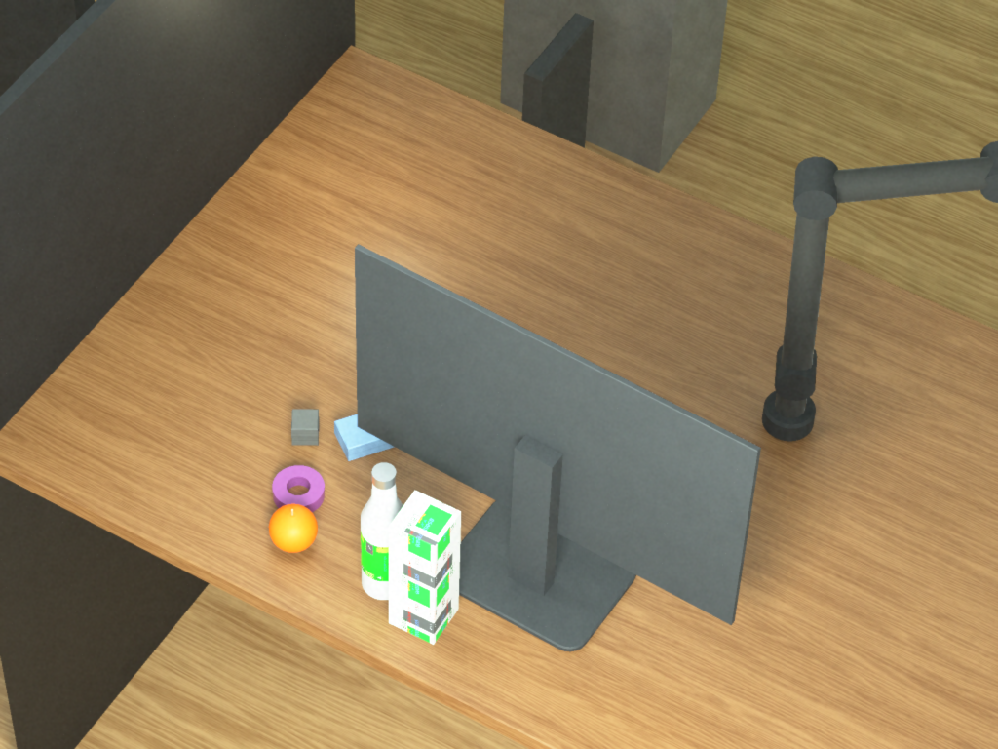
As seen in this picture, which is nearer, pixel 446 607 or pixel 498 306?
pixel 446 607

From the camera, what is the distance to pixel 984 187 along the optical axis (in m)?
3.739

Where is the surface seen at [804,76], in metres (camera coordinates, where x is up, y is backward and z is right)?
(0.573, -5.692, 0.588)

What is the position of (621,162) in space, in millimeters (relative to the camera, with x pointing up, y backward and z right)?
(396, -5533, 229)

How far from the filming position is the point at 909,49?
5.748 meters

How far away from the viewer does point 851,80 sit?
223.97 inches

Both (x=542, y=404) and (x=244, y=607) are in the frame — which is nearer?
(x=542, y=404)

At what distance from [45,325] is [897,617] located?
3.931ft

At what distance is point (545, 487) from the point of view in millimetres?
3660

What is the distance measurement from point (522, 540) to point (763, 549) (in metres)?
0.344

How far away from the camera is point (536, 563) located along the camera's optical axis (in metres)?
3.788

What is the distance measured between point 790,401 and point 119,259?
94.6cm

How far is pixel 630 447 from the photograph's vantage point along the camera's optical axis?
11.644 feet

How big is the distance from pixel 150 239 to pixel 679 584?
0.968m

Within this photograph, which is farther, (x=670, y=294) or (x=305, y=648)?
(x=305, y=648)

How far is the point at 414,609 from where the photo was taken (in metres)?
3.752

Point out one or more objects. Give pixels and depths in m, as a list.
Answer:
- box (424, 567): 3.672 m
- monitor (551, 460): 3.630 m

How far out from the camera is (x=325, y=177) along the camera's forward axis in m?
4.311
